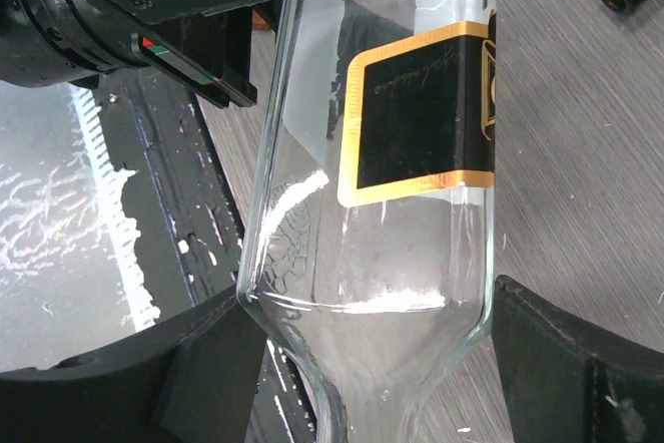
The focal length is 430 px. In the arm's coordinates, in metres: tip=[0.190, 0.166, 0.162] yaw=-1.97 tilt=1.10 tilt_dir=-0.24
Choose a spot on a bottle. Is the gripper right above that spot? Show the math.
Bottle: at (366, 273)
Where the gripper would land: (377, 283)
Offset right in the picture ≈ 0.008 m (measured parallel to the ground, though from here the point appears left of the landing spot)
Offset up in the picture ≈ 0.000 m
Picture right, in the arm's axes = (cos(yaw), sin(yaw)) = (cos(-1.97), sin(-1.97)) = (-0.389, -0.921)
Picture up, in the arm's axes = (-sin(yaw), cos(yaw)) = (0.921, -0.389)
Move = offset right × picture right + offset up × picture up = 0.008 × (-0.389, -0.921) + 0.000 × (0.921, -0.389) = (-0.003, -0.007) m
Goal = tip + move = (0.190, 0.166) + (-0.003, -0.007) = (0.187, 0.159) m
Length of the move = √((-0.003)² + (-0.007)²) = 0.008 m
Lined up (within 0.02 m)? 0.008 < 0.02, so yes
